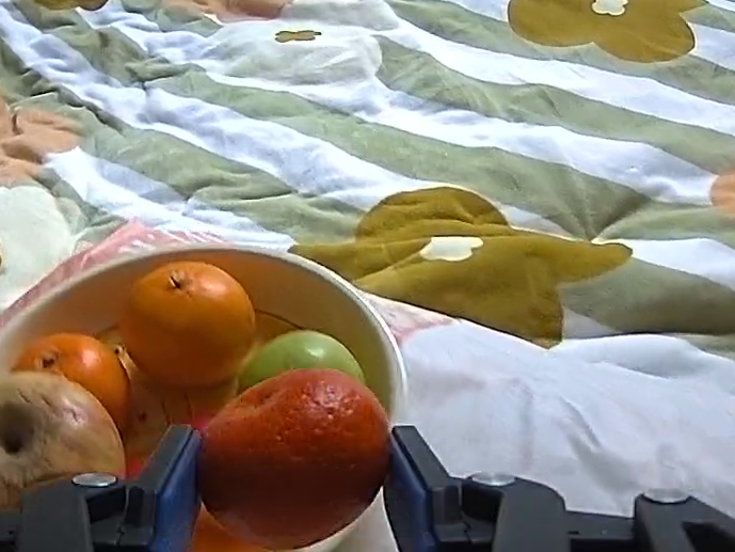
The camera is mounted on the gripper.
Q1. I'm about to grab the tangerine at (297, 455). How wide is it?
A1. 4 cm

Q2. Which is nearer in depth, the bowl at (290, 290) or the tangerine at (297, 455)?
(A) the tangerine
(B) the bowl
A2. A

